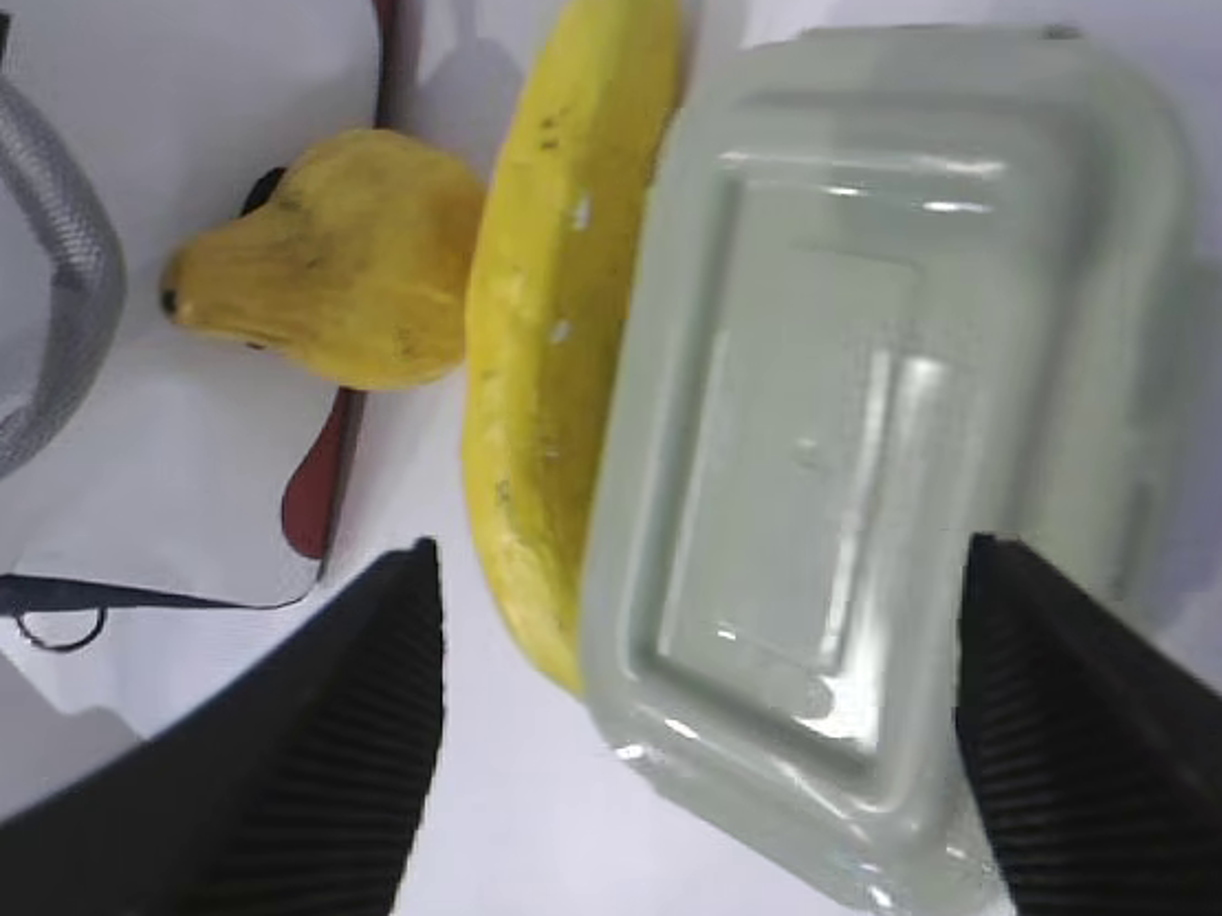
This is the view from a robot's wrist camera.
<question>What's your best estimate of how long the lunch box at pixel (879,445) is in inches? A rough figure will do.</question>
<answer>6 in.</answer>
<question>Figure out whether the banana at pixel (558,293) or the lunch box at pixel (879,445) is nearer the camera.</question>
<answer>The lunch box.</answer>
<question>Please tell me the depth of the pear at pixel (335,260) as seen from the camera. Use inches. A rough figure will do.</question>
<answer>11 in.</answer>
